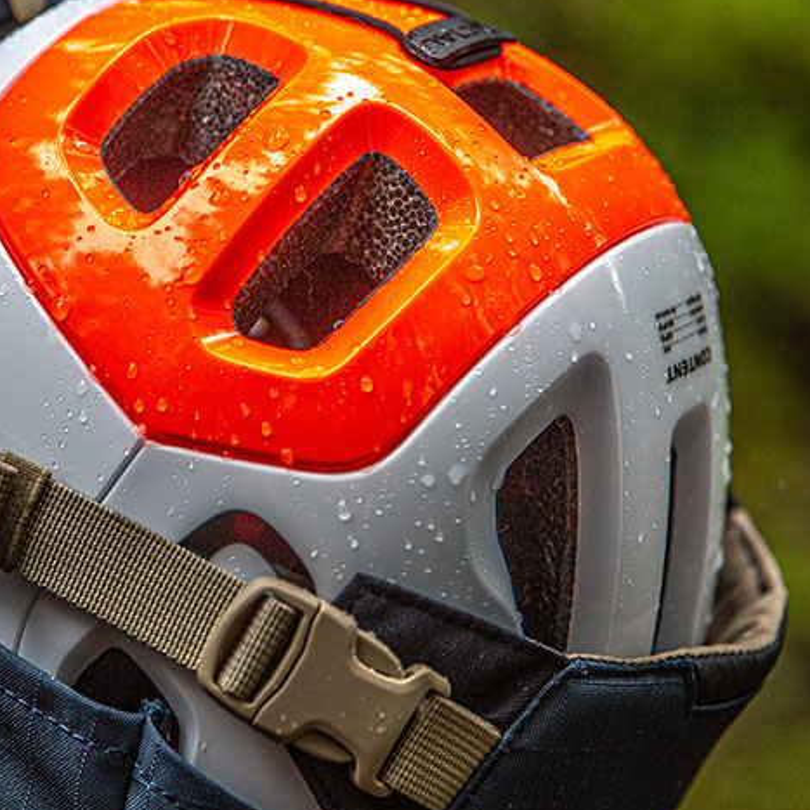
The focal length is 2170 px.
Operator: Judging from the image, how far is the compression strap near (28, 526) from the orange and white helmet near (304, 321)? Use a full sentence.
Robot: The estimated distance from the orange and white helmet near (304, 321) to the compression strap near (28, 526) is 10.2 cm.
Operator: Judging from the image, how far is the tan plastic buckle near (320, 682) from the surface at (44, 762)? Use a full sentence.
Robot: The estimated distance from the surface at (44, 762) to the tan plastic buckle near (320, 682) is 7.6 cm.
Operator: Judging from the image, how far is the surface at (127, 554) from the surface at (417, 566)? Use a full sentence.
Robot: The estimated distance from the surface at (417, 566) to the surface at (127, 554) is 7.9 cm.
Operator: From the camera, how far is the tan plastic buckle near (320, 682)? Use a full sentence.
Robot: Along the camera's viewing axis, the tan plastic buckle near (320, 682) is 57.0 cm out.
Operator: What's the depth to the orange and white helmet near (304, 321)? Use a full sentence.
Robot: Along the camera's viewing axis, the orange and white helmet near (304, 321) is 62.1 cm out.
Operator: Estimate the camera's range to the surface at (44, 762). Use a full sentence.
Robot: The camera sees the surface at (44, 762) at a depth of 57.7 cm.
